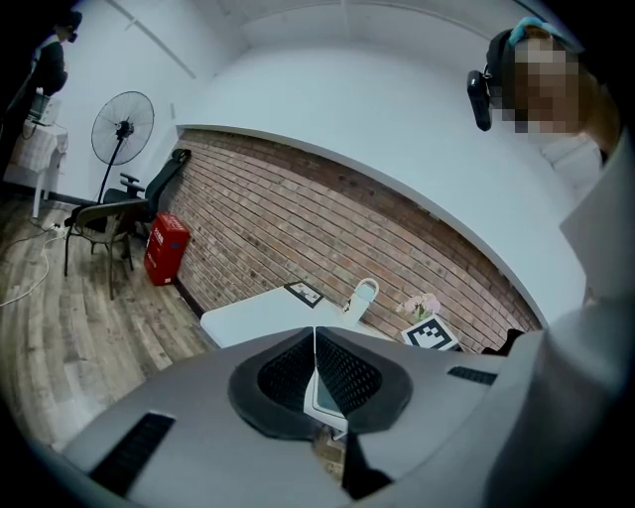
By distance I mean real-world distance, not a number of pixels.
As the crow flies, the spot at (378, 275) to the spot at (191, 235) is 56 inches.
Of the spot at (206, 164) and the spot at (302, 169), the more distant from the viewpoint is the spot at (206, 164).
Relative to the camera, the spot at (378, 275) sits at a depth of 29 inches.
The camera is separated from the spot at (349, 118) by 27 inches.
